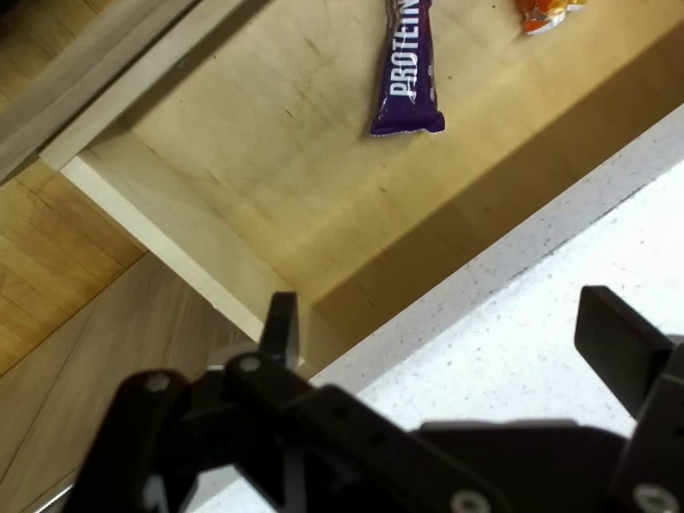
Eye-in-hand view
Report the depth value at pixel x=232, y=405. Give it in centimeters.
Depth: 10.7 cm.
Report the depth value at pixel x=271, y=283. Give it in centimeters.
Depth: 37.5 cm.
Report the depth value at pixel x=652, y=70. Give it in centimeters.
Depth: 37.2 cm.
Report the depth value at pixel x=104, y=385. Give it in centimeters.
Depth: 63.7 cm.
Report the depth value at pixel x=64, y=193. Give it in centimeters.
Depth: 104.8 cm.
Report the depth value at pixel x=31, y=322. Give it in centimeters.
Depth: 115.9 cm.
